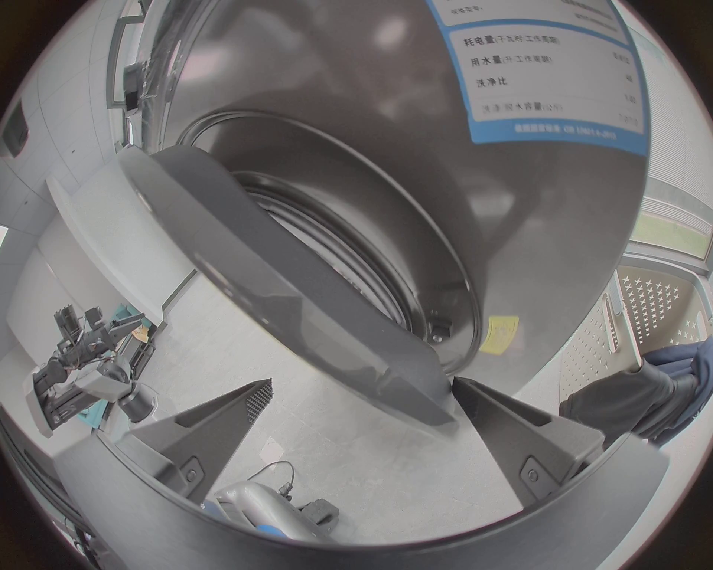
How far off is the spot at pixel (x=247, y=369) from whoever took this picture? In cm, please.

I'd estimate 86.2 centimeters.

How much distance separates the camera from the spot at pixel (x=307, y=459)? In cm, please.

It's roughly 47.8 centimeters from the lens.

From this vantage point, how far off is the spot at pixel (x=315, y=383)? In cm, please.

67.7 centimeters from the camera.

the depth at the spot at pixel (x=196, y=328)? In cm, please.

It's 141.1 centimeters away.

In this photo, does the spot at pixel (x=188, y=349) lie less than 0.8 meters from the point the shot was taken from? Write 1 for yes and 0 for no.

0

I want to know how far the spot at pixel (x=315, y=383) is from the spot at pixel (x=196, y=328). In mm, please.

Estimated: 1480 millimeters.

